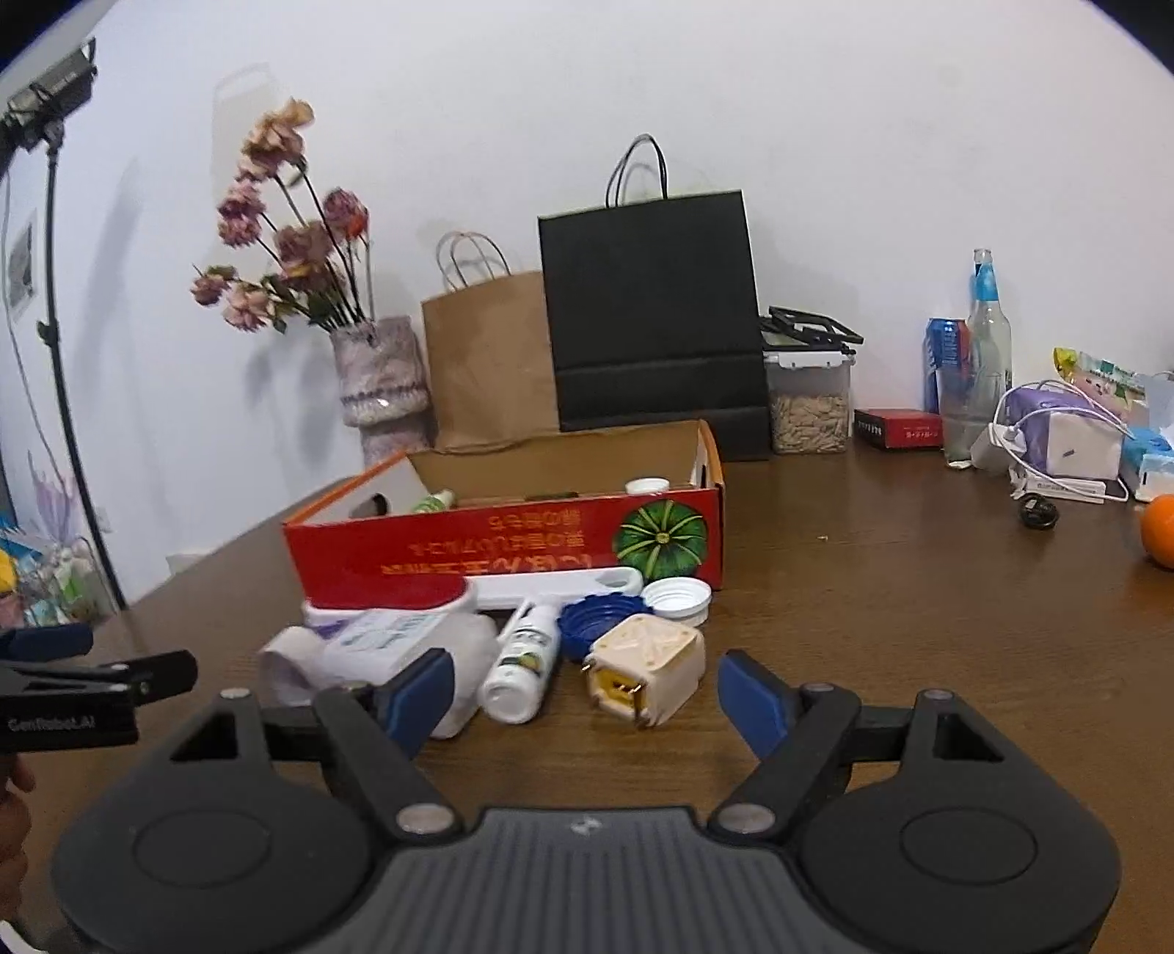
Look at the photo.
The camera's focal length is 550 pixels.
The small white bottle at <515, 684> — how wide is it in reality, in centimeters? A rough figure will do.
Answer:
3 cm
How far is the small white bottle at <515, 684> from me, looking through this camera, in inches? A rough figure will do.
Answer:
10 in
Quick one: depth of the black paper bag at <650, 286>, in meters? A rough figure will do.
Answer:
0.59 m
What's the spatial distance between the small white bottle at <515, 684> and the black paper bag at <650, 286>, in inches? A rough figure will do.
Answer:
20 in
